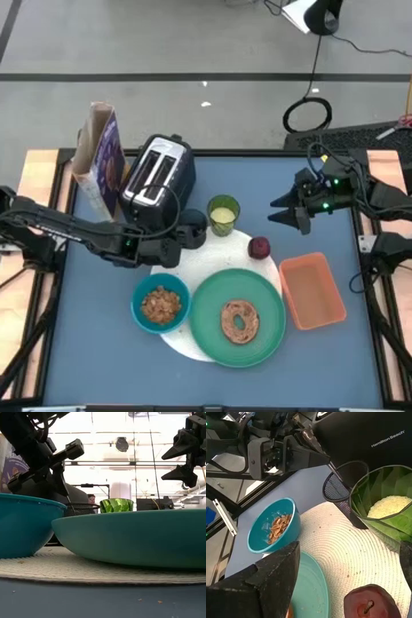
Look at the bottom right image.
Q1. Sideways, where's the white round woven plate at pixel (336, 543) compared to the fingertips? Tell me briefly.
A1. 1 mm to the left, approximately.

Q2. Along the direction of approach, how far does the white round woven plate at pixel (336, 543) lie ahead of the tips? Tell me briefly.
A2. 234 mm more.

